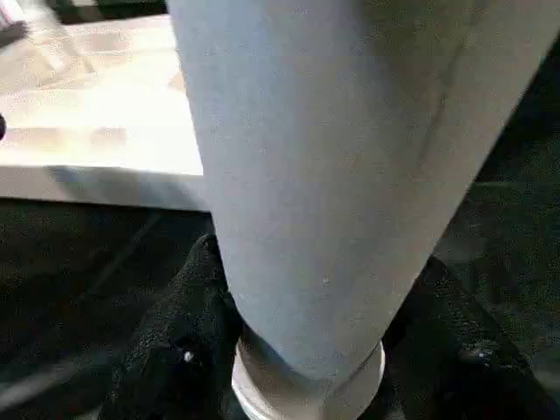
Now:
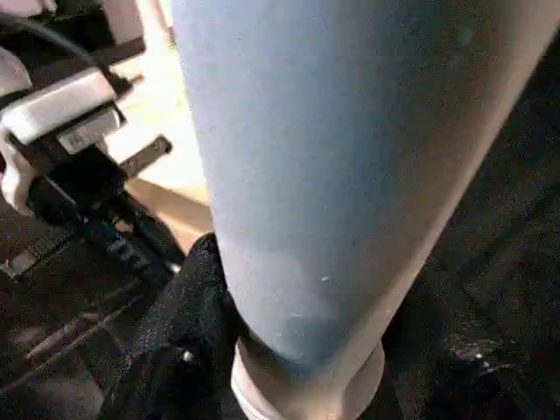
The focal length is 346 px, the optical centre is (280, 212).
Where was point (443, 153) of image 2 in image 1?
on the gripper
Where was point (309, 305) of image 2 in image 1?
moved
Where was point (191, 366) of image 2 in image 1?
on the gripper
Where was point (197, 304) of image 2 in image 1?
on the gripper
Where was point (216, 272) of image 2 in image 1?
on the gripper
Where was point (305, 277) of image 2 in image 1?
moved
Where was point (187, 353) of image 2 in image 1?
on the gripper
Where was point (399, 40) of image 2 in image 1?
on the gripper
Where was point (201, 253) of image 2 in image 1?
on the gripper
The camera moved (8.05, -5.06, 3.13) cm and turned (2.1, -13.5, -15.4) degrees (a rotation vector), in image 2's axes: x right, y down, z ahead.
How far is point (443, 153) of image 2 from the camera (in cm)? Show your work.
In image 1: it moves with the camera, so can't triangulate
Depth by eye ≈ 4.4 cm
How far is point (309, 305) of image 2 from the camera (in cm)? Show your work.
In image 1: it moved, so can't triangulate
Depth by eye ≈ 6.5 cm
